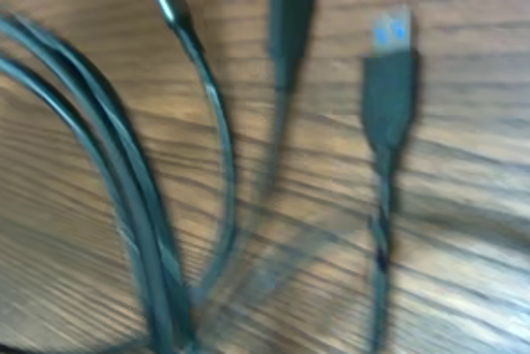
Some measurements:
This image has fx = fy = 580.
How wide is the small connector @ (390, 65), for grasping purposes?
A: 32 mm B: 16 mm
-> B: 16 mm
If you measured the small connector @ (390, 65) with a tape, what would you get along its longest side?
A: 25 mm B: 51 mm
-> B: 51 mm
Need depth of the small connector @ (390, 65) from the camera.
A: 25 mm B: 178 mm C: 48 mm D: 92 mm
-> B: 178 mm
